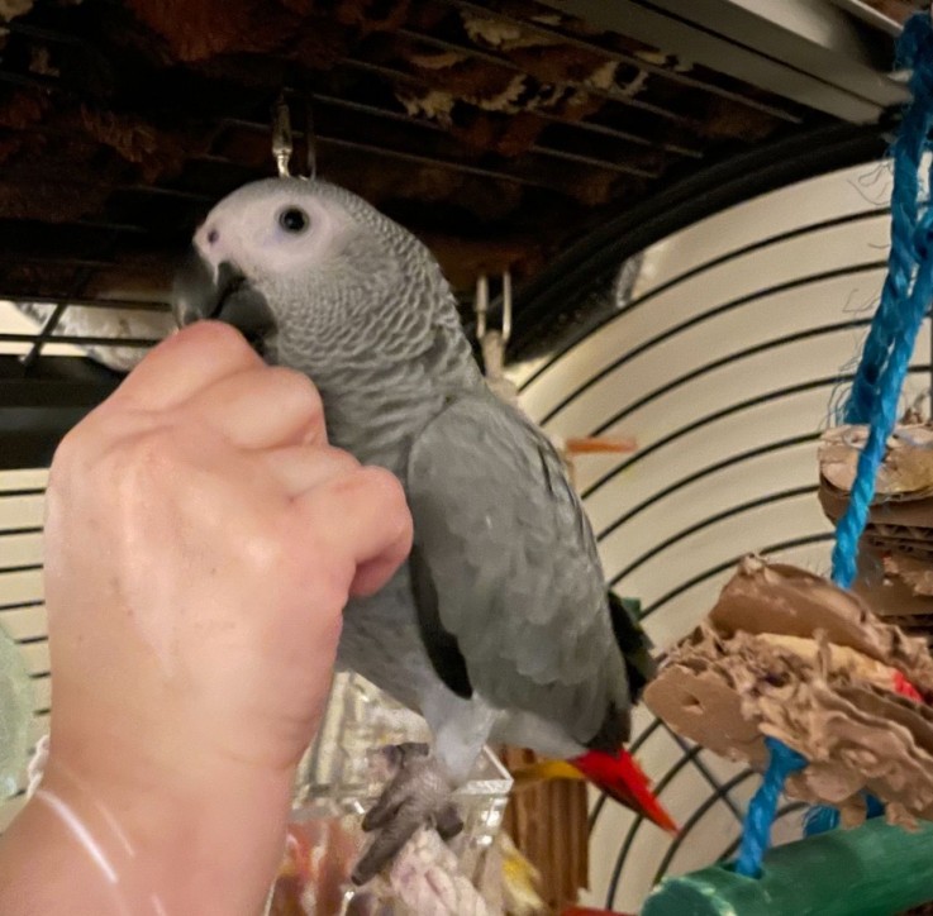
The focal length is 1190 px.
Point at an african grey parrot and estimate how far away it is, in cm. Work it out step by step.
Position in the image: (463, 487)
Edge pixels: (281, 179), (666, 826)
Apparent size = √((666 − 281)² + (826 − 179)²) = 753 px
Actual size ≈ 30.0 cm
Depth = focal length × actual size / apparent size = 1190 × 30.0 / 753 = 47.4 cm
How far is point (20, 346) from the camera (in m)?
0.621
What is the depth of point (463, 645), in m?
0.472
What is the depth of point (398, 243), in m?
0.480
